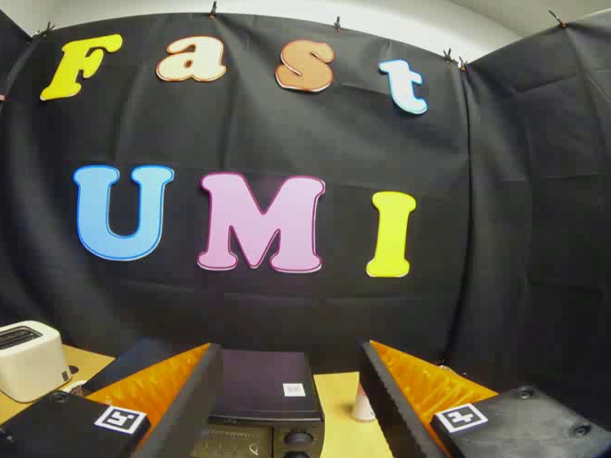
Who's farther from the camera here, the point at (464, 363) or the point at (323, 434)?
the point at (464, 363)
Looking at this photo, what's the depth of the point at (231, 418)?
28 centimetres
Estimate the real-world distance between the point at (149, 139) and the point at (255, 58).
49 centimetres
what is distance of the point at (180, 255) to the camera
79 centimetres
